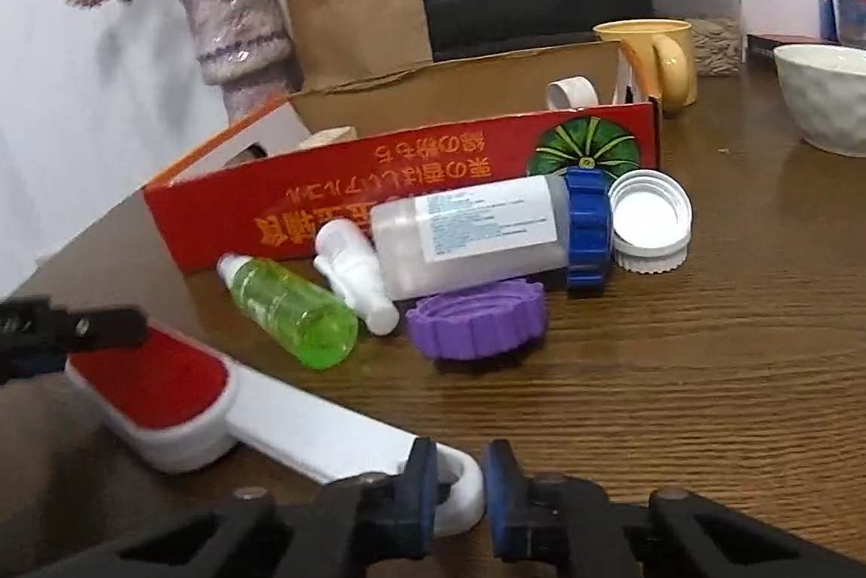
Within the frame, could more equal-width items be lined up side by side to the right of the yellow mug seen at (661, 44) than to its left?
no
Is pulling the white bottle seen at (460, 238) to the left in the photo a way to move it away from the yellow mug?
yes
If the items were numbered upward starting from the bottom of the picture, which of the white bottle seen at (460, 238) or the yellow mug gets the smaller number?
the white bottle
